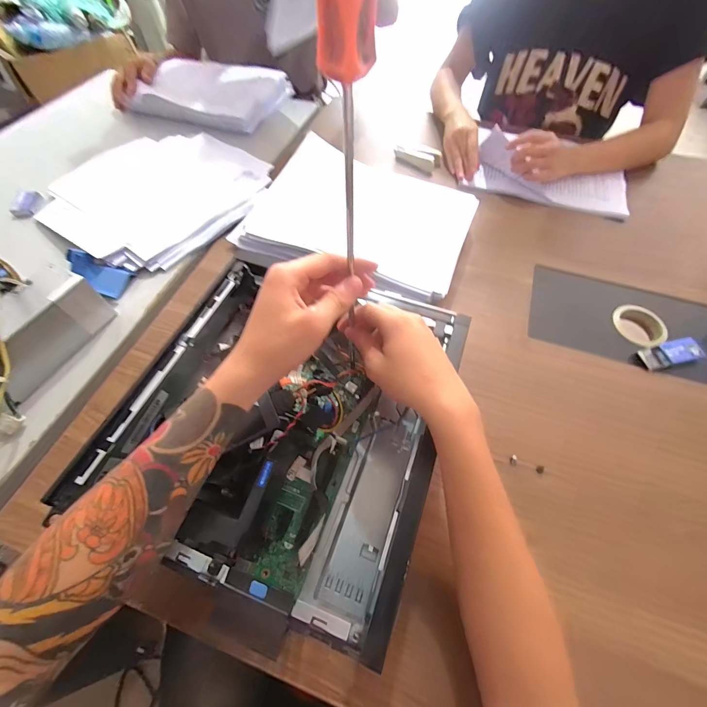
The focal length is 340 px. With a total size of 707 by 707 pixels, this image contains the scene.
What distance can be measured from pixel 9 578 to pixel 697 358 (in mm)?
723

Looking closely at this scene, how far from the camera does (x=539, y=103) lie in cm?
77.3

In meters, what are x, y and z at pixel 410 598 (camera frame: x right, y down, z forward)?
(0.053, 0.229, 0.316)

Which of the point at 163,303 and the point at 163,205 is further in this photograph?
the point at 163,205

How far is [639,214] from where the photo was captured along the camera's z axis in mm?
624

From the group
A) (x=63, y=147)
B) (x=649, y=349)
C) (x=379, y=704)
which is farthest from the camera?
(x=63, y=147)

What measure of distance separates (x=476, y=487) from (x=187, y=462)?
0.212 meters

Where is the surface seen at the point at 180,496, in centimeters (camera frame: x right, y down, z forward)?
(-12.3, 10.1, 24.1)

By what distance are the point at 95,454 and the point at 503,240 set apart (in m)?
0.612

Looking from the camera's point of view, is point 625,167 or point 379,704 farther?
point 625,167

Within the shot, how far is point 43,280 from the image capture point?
427 mm

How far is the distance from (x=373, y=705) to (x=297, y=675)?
0.067 m

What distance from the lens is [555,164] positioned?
61.6cm

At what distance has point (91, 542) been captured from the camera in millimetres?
213

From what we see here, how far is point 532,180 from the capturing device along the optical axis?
0.628 m

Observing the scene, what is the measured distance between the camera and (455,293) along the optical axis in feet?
1.670

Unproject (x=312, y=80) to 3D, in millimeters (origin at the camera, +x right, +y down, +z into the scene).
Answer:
(-122, -820, 1019)

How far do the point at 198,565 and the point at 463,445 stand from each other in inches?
8.65

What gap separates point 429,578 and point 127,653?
0.971 meters

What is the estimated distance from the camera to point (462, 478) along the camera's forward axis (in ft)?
0.849

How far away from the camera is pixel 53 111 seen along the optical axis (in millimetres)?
814

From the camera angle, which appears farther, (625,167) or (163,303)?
(625,167)

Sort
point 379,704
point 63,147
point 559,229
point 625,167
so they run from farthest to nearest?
point 63,147, point 625,167, point 559,229, point 379,704
